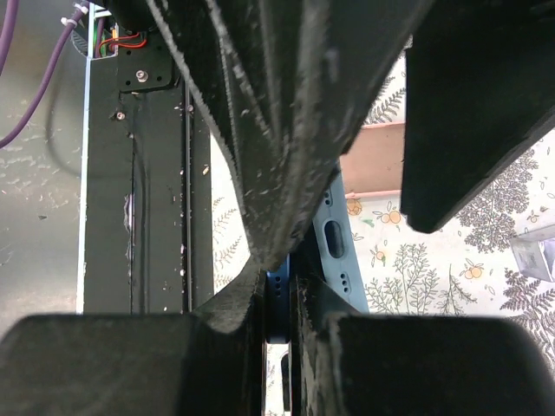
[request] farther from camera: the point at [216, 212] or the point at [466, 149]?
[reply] The point at [216, 212].
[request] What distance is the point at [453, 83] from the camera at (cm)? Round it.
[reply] 10 cm.
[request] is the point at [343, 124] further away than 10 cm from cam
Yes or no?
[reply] No.
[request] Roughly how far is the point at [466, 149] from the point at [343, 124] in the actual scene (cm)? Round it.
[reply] 6 cm.
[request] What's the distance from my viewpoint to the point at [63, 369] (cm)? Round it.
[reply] 3 cm.
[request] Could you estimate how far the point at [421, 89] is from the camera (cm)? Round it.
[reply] 11 cm.
